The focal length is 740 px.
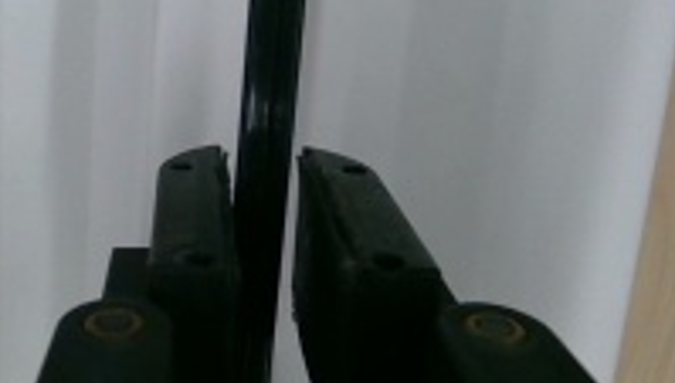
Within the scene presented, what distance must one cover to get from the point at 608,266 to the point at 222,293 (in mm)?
118

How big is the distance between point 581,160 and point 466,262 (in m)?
0.03

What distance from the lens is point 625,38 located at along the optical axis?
0.17 metres

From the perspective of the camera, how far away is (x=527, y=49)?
6.40 inches

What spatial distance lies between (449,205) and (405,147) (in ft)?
0.05

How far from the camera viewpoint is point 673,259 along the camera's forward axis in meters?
0.39

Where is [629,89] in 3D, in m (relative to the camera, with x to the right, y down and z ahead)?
(0.059, -0.021, 0.166)

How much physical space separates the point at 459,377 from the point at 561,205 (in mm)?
106

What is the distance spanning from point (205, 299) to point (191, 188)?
2.5cm

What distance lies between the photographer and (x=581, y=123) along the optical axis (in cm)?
16.6

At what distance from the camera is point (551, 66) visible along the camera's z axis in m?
0.16

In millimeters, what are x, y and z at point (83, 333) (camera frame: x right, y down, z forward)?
(-24, 14, 68)

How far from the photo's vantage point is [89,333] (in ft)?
0.22

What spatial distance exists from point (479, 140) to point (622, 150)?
0.03 meters

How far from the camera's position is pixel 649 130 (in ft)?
0.55

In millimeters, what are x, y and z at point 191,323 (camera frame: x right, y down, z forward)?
(-15, 14, 77)

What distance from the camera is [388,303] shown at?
0.08 m

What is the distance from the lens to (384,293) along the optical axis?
0.08m
